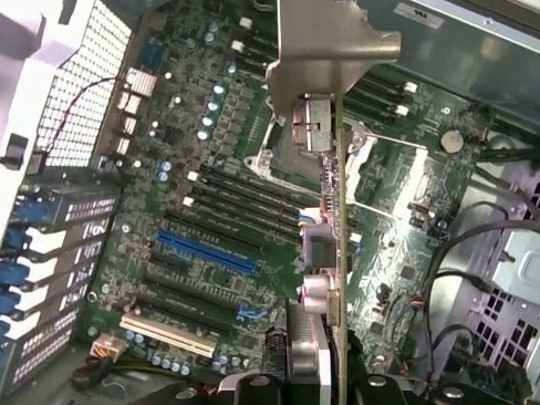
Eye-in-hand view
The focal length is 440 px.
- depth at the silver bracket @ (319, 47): 0.10 metres
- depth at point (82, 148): 0.33 metres
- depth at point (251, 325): 0.39 metres
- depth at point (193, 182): 0.38 metres
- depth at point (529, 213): 0.38 metres
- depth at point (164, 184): 0.39 metres
